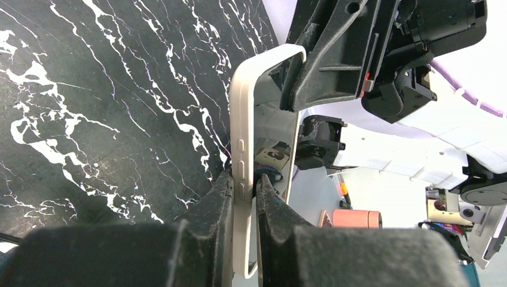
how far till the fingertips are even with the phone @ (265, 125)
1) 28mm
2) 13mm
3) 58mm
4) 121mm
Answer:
1
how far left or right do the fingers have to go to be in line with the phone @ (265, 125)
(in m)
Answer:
0.012m to the right.
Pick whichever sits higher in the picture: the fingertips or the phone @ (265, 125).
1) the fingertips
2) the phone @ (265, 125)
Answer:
2
